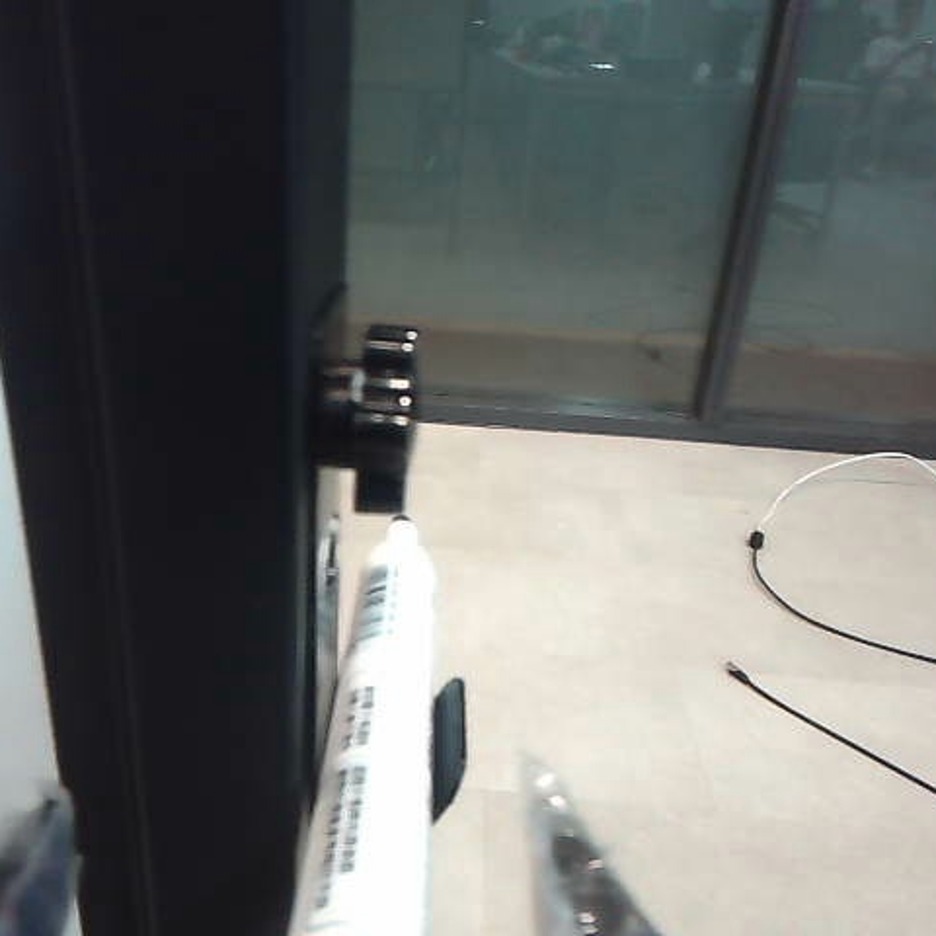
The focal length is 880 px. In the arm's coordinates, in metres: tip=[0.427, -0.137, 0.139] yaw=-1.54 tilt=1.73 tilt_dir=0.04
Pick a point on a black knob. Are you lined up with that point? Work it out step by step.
Black knob: at (371, 416)
Spot straight below the gripper: (298, 810)
Error right in the image ≈ 0.005 m
Error up in the image ≈ 0.014 m
Image right, in the arm's axes = (cos(yaw), sin(yaw)) = (cos(-1.54), sin(-1.54)) = (0.031, -1.000)
Image up, in the arm's axes = (-sin(yaw), cos(yaw)) = (1.000, 0.031)
Move = error right × image right + error up × image up = 0.005 × (0.031, -1.000) + 0.014 × (1.000, 0.031) = (0.014, -0.005) m
Goal = tip + move = (0.427, -0.137) + (0.014, -0.005) = (0.441, -0.142) m
Length of the move = √(0.014² + (-0.005)²) = 0.015 m
Lined up (within 0.02 m)? 0.015 < 0.02, so yes
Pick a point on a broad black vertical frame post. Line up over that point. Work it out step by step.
Broad black vertical frame post: at (158, 449)
Spot straight below the gripper: (298, 810)
Error right in the image ≈ -0.015 m
Error up in the image ≈ 0.006 m
Image right, in the arm's axes = (cos(yaw), sin(yaw)) = (cos(-1.54), sin(-1.54)) = (0.031, -1.000)
Image up, in the arm's axes = (-sin(yaw), cos(yaw)) = (1.000, 0.031)
Move = error right × image right + error up × image up = -0.015 × (0.031, -1.000) + 0.006 × (1.000, 0.031) = (0.006, 0.015) m
Goal = tip + move = (0.427, -0.137) + (0.006, 0.015) = (0.433, -0.122) m
Length of the move = √(0.006² + 0.015²) = 0.016 m
Already lined up (within 0.02 m)? 0.016 < 0.02, so yes
